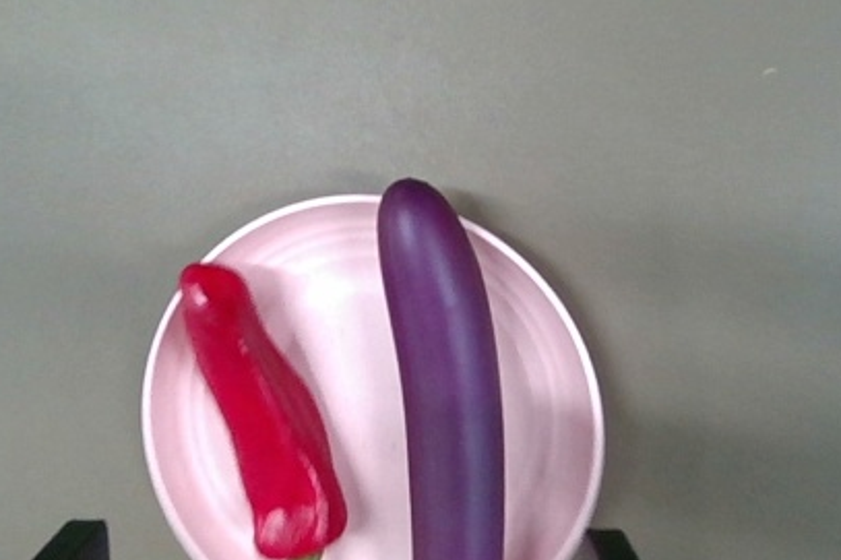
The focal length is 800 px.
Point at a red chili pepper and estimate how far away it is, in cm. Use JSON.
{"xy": [263, 397], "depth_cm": 32.8}
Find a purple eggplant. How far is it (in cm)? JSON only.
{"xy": [443, 329], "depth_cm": 29.6}
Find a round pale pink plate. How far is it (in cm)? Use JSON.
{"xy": [304, 257], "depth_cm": 35.6}
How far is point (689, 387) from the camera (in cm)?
33.9
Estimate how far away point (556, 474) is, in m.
0.336
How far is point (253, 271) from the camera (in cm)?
35.6
